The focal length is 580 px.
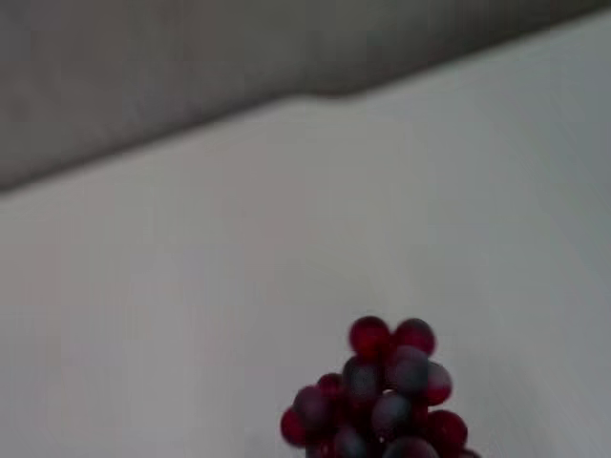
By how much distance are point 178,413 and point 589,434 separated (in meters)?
0.236

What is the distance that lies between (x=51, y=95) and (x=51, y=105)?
10 millimetres

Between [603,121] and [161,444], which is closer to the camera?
[161,444]

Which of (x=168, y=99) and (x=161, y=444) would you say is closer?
(x=161, y=444)

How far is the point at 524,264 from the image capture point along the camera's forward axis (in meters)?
0.385

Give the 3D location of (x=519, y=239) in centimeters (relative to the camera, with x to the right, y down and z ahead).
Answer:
(15.0, 0.5, 39.8)

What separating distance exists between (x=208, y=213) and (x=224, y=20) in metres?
0.141

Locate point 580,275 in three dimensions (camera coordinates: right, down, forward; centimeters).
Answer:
(18.2, 2.8, 37.9)

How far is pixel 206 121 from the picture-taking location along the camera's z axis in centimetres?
50.5

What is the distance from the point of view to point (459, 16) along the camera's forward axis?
19.20 inches

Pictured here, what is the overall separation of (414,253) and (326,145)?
12.6 centimetres

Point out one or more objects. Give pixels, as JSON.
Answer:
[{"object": "grape", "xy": [382, 402]}]

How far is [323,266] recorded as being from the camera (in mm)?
401

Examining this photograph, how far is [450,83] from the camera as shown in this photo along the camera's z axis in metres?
0.491

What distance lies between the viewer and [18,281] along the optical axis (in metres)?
0.435

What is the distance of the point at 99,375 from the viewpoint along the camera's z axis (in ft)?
1.252

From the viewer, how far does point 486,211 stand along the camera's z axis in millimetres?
414
